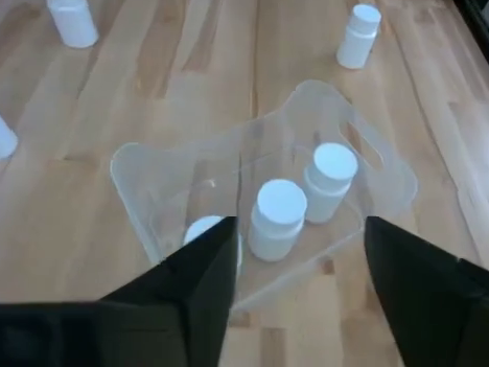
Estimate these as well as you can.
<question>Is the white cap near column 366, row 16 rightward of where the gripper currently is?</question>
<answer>Yes.</answer>
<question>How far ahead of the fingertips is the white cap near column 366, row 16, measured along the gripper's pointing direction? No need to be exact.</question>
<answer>Approx. 351 millimeters.</answer>
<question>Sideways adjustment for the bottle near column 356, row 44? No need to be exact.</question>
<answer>88 millimeters right.</answer>
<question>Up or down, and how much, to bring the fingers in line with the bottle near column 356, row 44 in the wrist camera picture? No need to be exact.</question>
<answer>62 millimeters up.</answer>
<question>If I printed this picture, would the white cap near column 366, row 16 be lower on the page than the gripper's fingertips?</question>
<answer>No.</answer>
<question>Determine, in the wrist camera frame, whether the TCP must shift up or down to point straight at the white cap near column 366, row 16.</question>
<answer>Up.</answer>
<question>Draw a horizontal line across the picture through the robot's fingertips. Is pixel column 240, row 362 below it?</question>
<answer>Yes.</answer>
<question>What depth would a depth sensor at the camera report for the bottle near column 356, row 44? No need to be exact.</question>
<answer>Approx. 428 millimeters.</answer>
